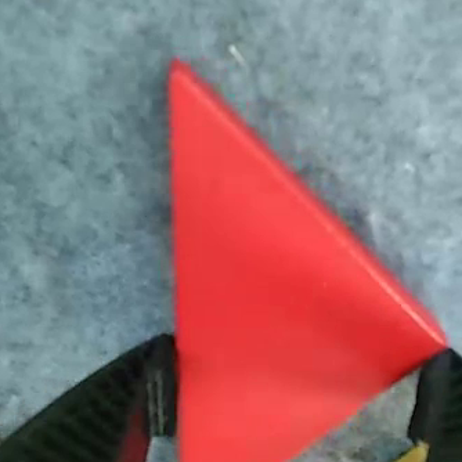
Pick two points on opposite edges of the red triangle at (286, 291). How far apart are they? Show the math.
Actual size ≈ 3.9 cm
Edges: (176, 294), (401, 288)
Apparent size = √((401 − 176)² + (294 − 288)²) = 225 px
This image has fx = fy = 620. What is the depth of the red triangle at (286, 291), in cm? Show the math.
Distance = focal length × actual size / apparent size = 620 × 3.9 / 225 = 10.7 cm
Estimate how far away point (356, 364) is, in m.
0.113
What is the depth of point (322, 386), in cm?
11.5
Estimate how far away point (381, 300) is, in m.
0.107
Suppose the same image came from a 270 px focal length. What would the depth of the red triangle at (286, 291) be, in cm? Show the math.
Distance = focal length × actual size / apparent size = 270 × 3.9 / 225 = 4.7 cm
